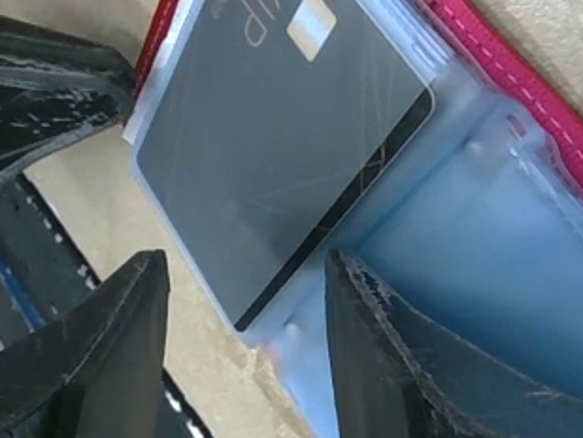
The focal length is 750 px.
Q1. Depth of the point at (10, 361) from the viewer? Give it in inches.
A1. Around 3 in.

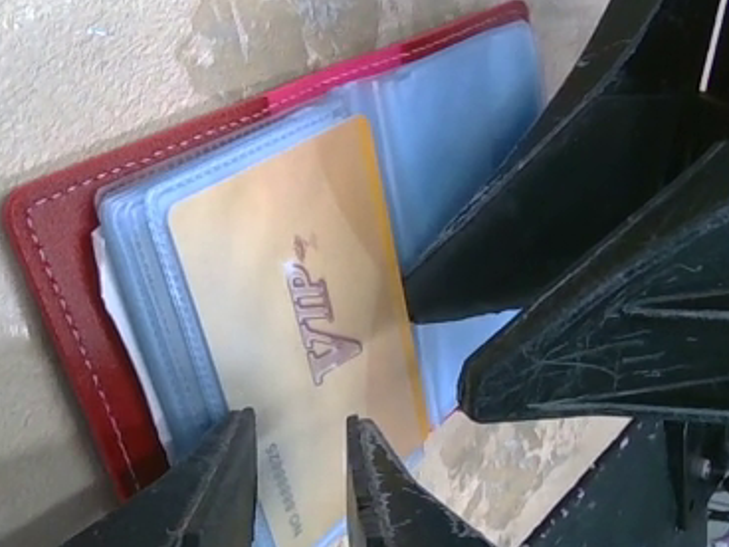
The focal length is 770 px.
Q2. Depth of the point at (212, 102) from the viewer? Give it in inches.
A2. Around 6 in.

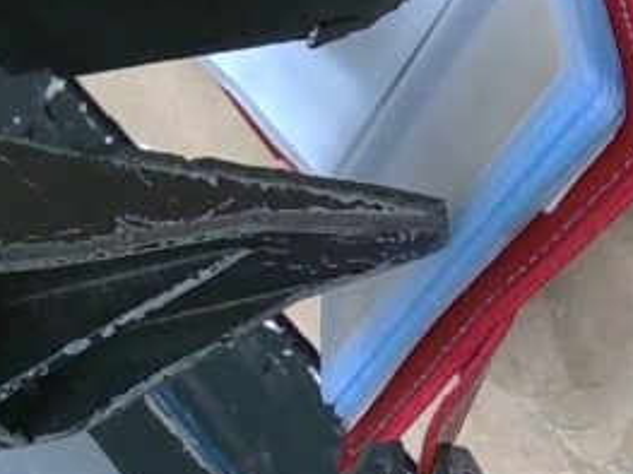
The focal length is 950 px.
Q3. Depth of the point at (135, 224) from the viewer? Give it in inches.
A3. Around 5 in.

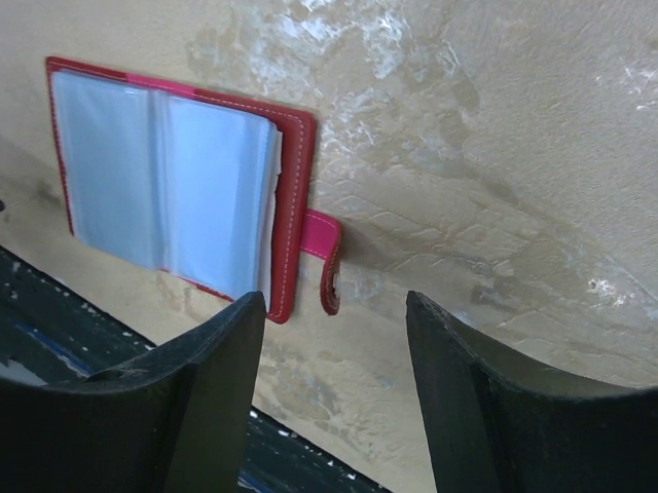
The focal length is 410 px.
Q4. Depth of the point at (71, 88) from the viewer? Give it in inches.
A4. Around 8 in.

